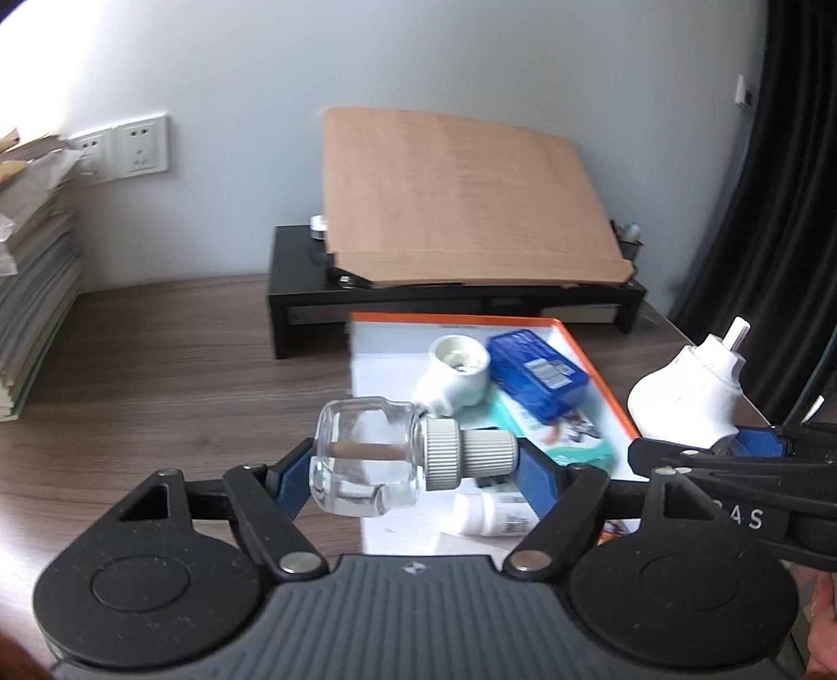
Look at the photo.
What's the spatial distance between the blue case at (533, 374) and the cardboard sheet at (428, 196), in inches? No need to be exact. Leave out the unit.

9

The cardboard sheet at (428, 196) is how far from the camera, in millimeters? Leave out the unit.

421

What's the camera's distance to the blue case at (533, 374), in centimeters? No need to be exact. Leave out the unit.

32

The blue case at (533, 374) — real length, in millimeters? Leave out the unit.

98

